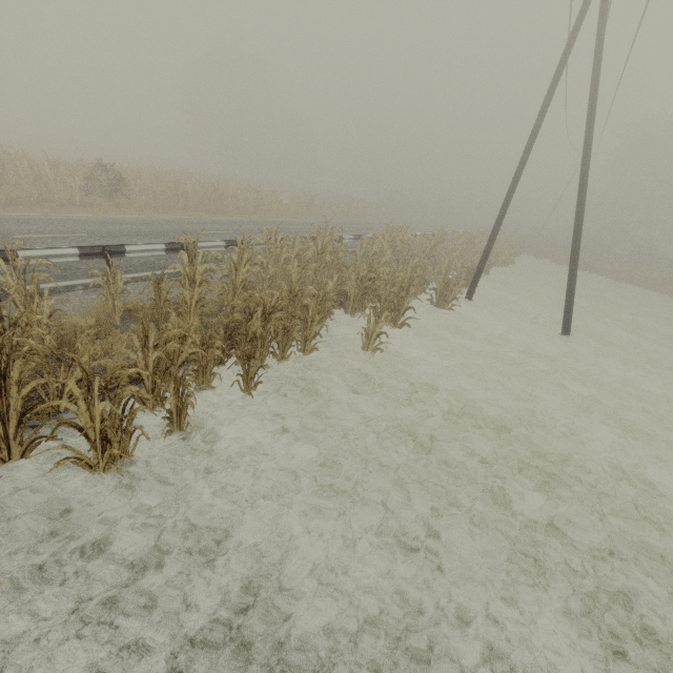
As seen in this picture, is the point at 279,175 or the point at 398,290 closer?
the point at 398,290

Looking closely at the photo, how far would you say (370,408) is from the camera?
6.64 m

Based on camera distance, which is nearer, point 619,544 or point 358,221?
point 619,544

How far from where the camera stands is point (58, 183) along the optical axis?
1497 cm

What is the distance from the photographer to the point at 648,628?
3.93m

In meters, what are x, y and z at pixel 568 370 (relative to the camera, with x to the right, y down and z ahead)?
(7.21, 1.06, 10.47)

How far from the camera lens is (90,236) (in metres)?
10.6

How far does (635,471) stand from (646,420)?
113 inches

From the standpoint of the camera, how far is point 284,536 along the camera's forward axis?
13.1 ft

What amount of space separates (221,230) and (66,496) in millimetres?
13085

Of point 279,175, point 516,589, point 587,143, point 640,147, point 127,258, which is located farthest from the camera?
point 279,175

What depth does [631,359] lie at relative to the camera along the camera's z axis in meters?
12.7

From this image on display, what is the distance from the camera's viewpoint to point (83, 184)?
1566cm

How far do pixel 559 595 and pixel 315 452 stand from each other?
3.52 metres

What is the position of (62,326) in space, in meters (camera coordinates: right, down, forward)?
(-4.48, -0.16, 5.51)

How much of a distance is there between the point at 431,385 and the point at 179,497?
5.71 meters

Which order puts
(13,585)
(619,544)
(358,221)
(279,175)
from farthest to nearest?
(279,175) > (358,221) > (619,544) > (13,585)

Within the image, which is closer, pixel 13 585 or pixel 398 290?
pixel 13 585

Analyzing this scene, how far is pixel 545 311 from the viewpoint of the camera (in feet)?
57.0

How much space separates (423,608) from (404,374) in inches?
195

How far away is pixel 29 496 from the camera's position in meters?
3.81

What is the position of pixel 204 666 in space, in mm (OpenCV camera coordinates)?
(-1128, 2817, 2875)
